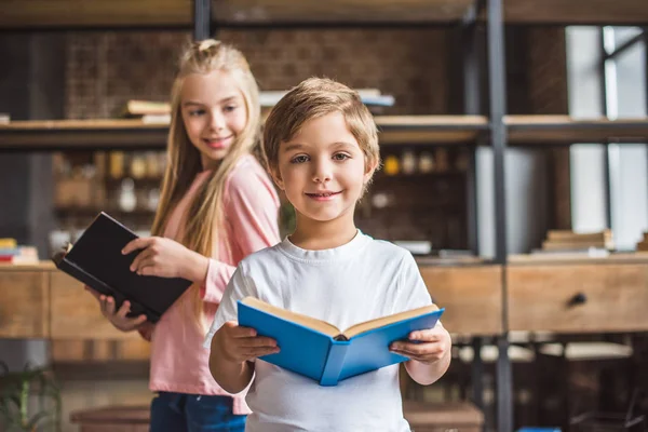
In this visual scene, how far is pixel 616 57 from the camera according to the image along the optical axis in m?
6.11

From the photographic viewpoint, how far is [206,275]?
53.8 inches

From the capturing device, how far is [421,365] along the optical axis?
3.56 ft

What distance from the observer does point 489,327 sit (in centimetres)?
225

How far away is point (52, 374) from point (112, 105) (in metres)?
2.77

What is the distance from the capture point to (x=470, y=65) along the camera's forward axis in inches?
110

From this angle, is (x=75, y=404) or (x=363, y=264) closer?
(x=363, y=264)

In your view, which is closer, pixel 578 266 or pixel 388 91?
pixel 578 266

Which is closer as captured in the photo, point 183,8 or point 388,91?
point 183,8

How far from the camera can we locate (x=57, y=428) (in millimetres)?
3529

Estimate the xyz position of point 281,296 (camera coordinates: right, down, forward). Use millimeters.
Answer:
(-61, 115, 1049)

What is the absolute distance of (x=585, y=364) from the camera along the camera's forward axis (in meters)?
3.64

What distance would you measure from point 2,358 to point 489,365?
3.66 m

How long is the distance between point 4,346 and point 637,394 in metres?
4.50

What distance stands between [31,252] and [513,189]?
542cm

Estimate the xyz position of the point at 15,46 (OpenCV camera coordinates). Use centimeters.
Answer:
(-254, -139, 606)

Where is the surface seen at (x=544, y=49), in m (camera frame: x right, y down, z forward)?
(2.12, -1.60, 7.05)

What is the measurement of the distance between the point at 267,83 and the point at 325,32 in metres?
0.79

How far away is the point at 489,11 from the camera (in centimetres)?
235

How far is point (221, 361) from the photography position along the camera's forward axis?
1.04 metres

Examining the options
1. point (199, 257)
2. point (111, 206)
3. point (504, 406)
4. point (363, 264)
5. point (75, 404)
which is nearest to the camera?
point (363, 264)

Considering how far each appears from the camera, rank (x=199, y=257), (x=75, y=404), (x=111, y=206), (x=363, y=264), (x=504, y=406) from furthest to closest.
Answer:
(x=111, y=206) > (x=75, y=404) > (x=504, y=406) > (x=199, y=257) > (x=363, y=264)

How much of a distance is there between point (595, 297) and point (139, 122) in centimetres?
152
